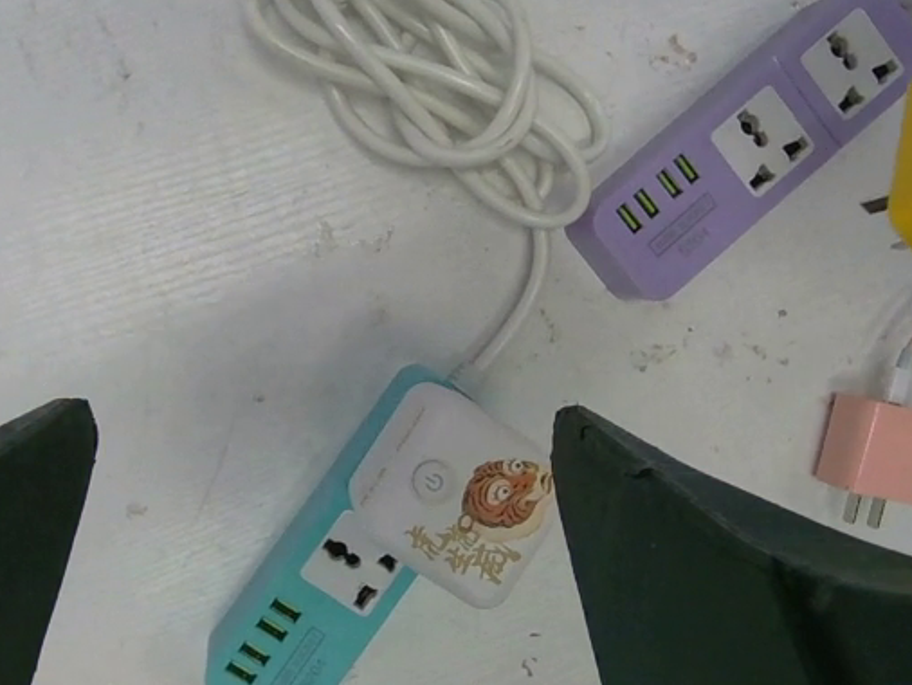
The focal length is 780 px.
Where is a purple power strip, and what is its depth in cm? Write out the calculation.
Location: (684, 199)
Edges: (597, 274), (901, 9)
Apparent span = √((901 - 597)² + (274 - 9)²) = 403 px
Physical span ≈ 16.3 cm
Distance from the camera = focal length × physical span / apparent span = 780 × 16.3 / 403 = 31.5 cm
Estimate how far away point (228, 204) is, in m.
0.33
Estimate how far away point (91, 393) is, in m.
0.33
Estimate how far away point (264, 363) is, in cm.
33.5
